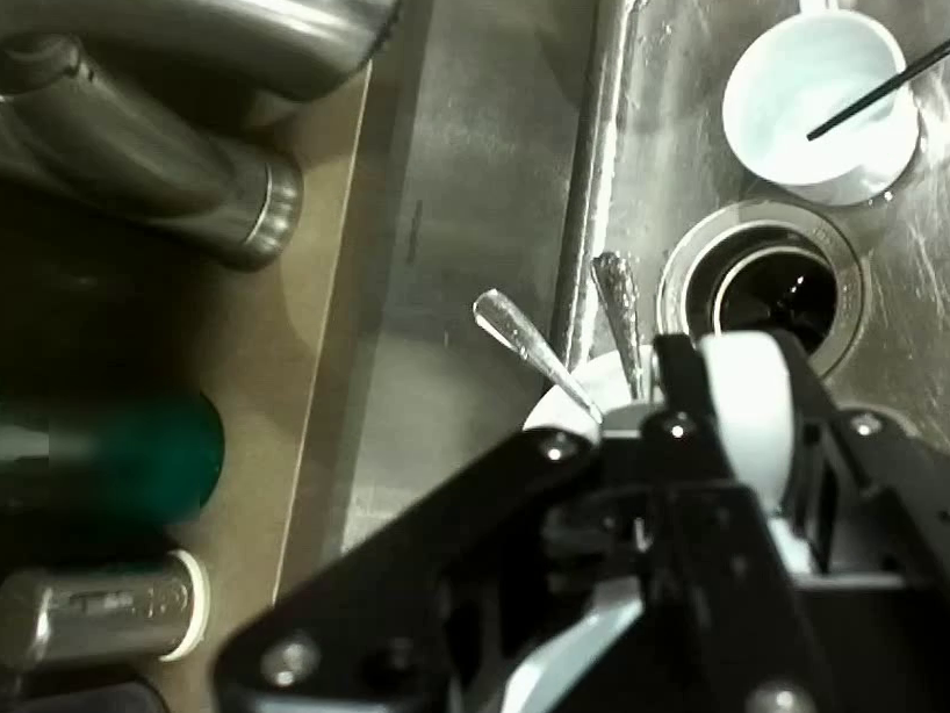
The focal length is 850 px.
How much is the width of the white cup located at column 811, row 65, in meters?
0.101 m.
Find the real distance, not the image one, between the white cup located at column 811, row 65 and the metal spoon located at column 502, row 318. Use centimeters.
20.3 cm.
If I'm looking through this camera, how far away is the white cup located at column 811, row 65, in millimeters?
424 mm.
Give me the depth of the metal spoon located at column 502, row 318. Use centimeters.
45.2 cm.
